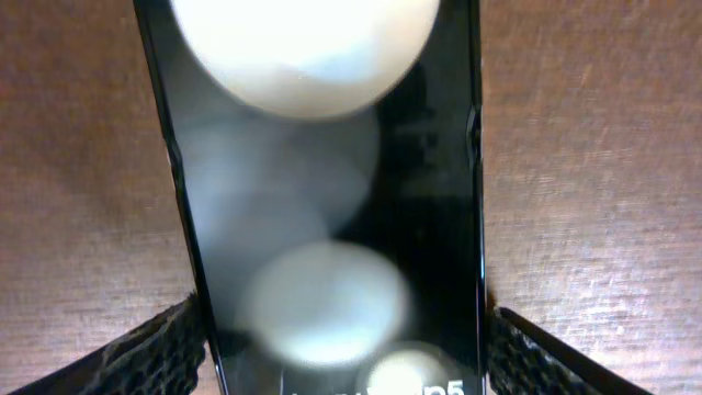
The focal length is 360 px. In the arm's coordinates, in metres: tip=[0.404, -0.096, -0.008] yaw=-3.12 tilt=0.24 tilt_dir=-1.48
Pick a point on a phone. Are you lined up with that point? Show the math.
Phone: pixel (341, 198)
Going straight down, the gripper lands at: (348, 324)
Offset right in the picture ≈ -0.002 m
Offset up in the picture ≈ 0.035 m
Picture right, in the arm's axes = (cos(yaw), sin(yaw)) = (cos(-3.12), sin(-3.12)) = (-1.000, -0.022)
Picture up, in the arm's axes = (-sin(yaw), cos(yaw)) = (0.022, -1.000)
Move = offset right × picture right + offset up × picture up = -0.002 × (-1.000, -0.022) + 0.035 × (0.022, -1.000) = (0.003, -0.035) m
Goal = tip + move = (0.404, -0.096) + (0.003, -0.035) = (0.407, -0.131) m
Distance to move = √(0.003² + (-0.035)²) = 0.035 m
Lined up (within 0.02 m)? 0.035 ≥ 0.02, so no
